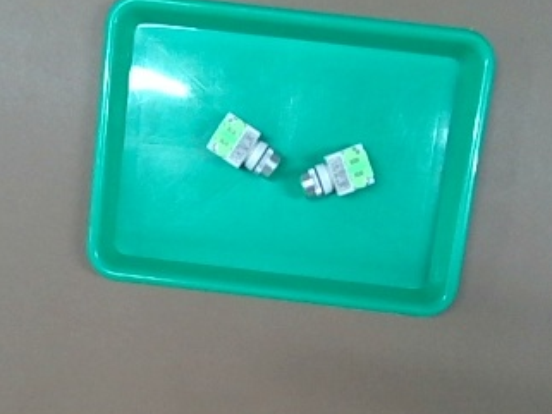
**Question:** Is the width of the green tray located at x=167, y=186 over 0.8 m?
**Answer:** nope

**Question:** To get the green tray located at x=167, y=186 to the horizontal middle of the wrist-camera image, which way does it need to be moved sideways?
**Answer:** right

